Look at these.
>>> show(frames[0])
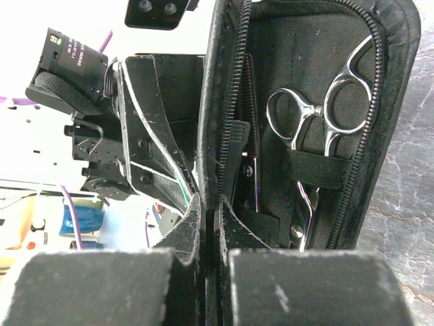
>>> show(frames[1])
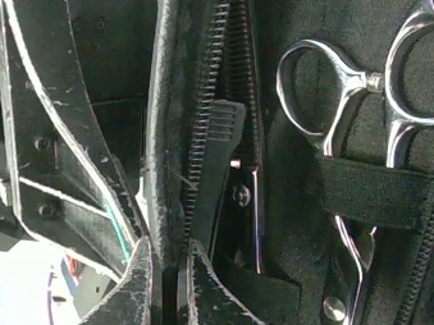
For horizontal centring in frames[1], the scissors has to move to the left.
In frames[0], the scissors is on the right.
